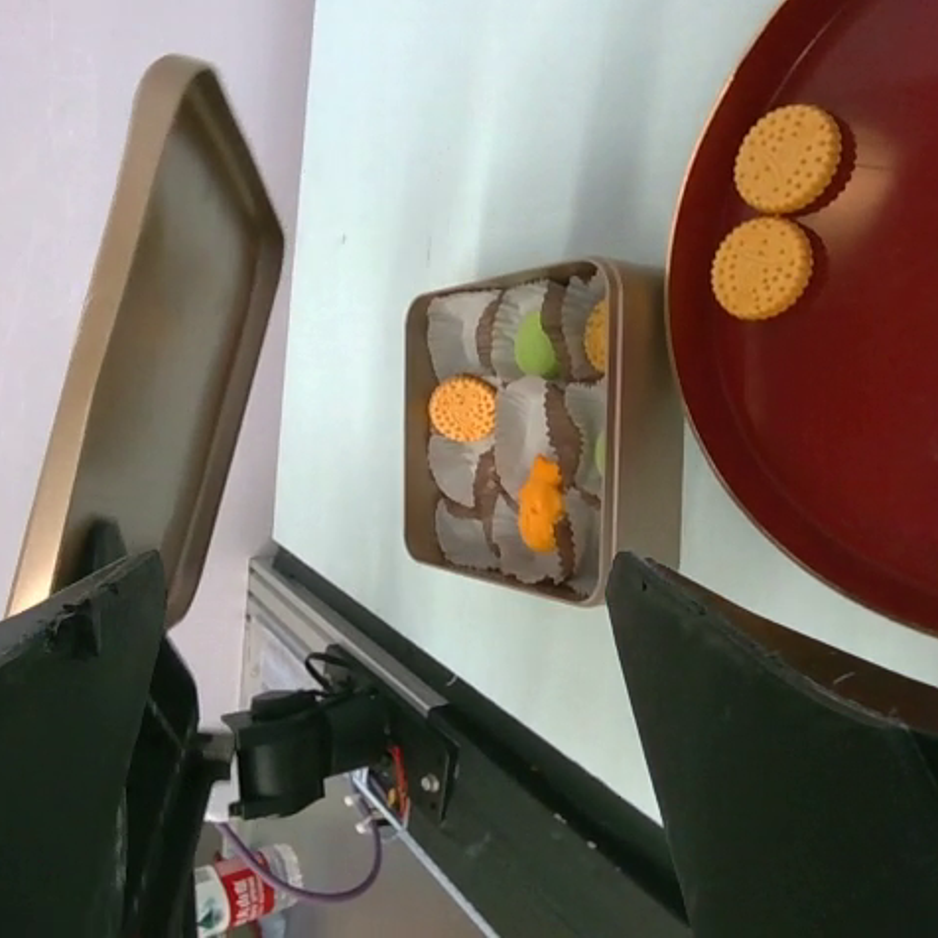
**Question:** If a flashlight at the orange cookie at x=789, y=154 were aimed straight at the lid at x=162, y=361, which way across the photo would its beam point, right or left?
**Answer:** Left.

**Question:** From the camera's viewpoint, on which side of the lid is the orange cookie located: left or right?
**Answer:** Right.

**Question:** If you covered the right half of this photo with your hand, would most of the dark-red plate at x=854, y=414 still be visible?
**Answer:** No.

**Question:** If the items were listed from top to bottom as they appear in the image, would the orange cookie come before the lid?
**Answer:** Yes.

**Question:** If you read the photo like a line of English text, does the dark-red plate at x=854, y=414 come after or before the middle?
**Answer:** After.

